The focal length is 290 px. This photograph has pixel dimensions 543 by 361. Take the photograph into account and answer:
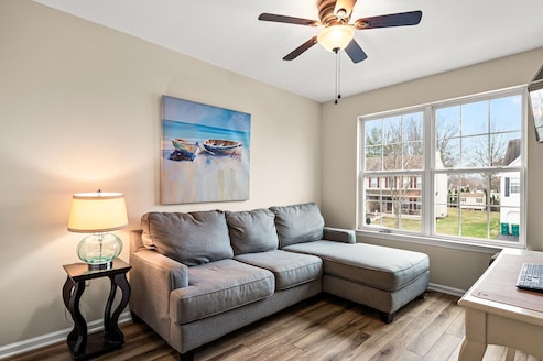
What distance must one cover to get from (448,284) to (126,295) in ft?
10.4

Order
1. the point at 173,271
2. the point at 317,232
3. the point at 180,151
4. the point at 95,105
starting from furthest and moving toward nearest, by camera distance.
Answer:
the point at 317,232, the point at 180,151, the point at 95,105, the point at 173,271

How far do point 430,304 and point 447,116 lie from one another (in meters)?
2.08

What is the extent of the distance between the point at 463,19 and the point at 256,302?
2.73 m

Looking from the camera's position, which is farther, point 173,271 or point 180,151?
point 180,151

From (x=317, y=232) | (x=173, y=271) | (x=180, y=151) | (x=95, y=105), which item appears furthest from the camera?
(x=317, y=232)

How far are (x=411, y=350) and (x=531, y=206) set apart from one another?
1.82 metres

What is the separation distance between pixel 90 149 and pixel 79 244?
773mm

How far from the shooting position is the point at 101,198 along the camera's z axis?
6.84 feet

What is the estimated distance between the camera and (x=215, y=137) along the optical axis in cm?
314

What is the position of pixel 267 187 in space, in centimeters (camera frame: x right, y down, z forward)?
(-5, 9, 369)

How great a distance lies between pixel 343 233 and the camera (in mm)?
3541

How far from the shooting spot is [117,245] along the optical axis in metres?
2.25

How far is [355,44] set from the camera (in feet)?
6.84

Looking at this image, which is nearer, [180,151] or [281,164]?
[180,151]

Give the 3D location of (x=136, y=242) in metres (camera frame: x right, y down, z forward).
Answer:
(-1.16, 0.54, 2.58)

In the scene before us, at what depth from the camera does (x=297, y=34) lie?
2.49m

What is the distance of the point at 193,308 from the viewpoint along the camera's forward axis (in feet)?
6.29

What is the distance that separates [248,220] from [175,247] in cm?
86

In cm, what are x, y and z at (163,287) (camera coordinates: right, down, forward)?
(-74, 75, 206)

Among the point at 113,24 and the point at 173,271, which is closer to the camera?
the point at 173,271

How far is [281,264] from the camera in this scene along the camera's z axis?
103 inches

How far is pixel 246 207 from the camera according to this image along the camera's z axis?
137 inches
